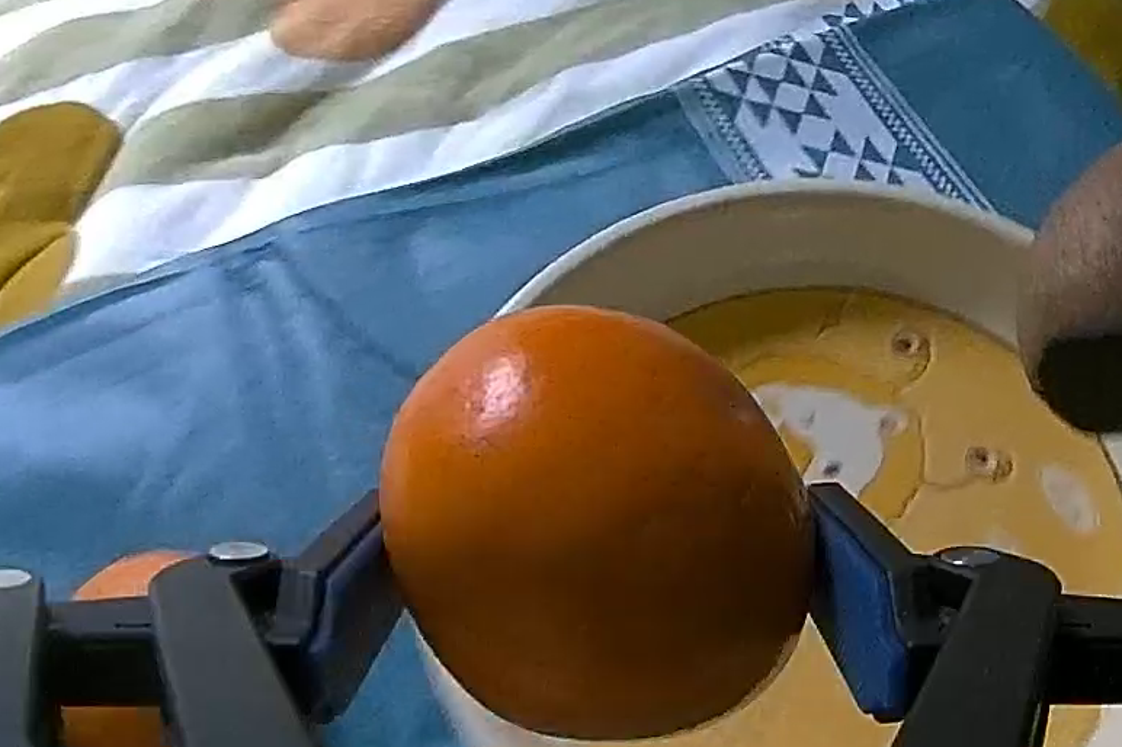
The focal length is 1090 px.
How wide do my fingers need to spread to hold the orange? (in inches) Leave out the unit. 1.9
